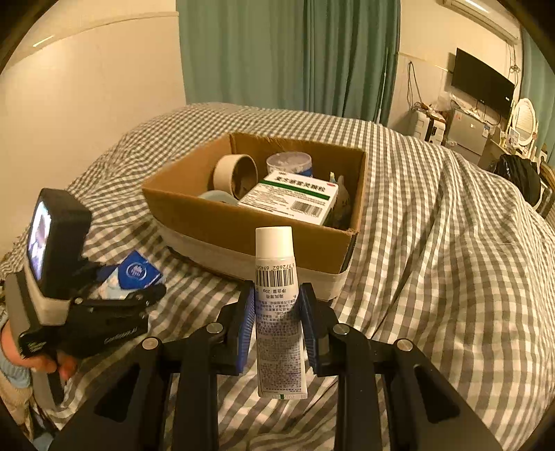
Estimate depth: the white tub at <289, 163>. Answer in centimeters. Use a full sentence. From the viewpoint of this photo, the white tub at <289, 163> is 26.7 centimeters away.
Quick one: depth of the green-striped carton at <295, 198> (centimeters)? Use a full sentence. In this image, the depth of the green-striped carton at <295, 198> is roughly 19.4 centimeters.
Which is at a greater distance from the camera, the white tube at <278, 312> or the checked bedcover at <451, 243>? Use a full sentence. From the camera's viewpoint, the farther of the white tube at <278, 312> and the checked bedcover at <451, 243> is the checked bedcover.
What's the straight distance from the green-striped carton at <295, 198> over to the box at <243, 226> (centimeters)? Use a full sentence. From the green-striped carton at <295, 198> to the box at <243, 226> it is 5.8 centimeters.
Which lies at the greater depth: the box at <243, 226> or the spot at <299, 190>? Use a full sentence. Between the box at <243, 226> and the spot at <299, 190>, the greater distance from the camera belongs to the spot at <299, 190>.
Depth-wise, which is further back, the tissue pack at <134, 274> or the spot at <324, 409>? Use a full sentence. Out of the tissue pack at <134, 274> and the spot at <324, 409>, the one further from the camera is the tissue pack at <134, 274>.
